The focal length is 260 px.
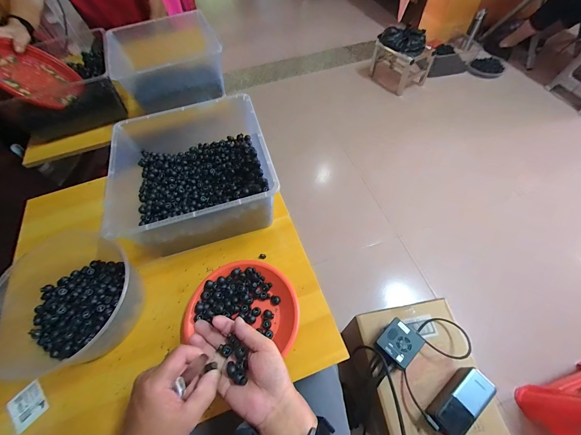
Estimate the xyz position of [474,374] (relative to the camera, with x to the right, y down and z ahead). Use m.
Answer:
(0.365, 0.311, 0.510)

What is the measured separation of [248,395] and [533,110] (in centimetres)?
196.0

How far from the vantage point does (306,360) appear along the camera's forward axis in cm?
43.2

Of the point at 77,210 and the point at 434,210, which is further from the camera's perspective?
the point at 434,210

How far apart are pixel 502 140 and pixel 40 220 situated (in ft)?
7.223

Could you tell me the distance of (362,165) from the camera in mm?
1940

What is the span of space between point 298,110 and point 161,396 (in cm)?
170.2

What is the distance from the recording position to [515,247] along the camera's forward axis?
1.007 m

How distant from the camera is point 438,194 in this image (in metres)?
1.102

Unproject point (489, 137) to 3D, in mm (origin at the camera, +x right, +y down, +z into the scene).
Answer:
(1248, -499, 1611)

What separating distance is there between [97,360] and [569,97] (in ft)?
6.930

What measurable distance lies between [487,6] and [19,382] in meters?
2.327

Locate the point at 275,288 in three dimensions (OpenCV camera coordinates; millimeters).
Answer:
(-29, 135, 486)

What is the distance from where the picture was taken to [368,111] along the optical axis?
174.2cm

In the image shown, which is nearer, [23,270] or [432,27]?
[23,270]

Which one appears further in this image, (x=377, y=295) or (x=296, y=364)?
(x=377, y=295)

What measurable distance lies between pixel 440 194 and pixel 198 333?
109.8 cm

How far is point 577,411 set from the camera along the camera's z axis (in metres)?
0.627

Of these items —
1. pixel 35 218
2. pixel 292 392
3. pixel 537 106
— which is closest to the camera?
pixel 292 392

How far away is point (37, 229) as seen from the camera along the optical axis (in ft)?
2.122

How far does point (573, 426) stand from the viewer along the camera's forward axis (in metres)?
0.639

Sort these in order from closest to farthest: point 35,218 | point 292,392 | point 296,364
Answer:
point 292,392 → point 296,364 → point 35,218

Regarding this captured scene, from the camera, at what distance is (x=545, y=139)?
1.453m
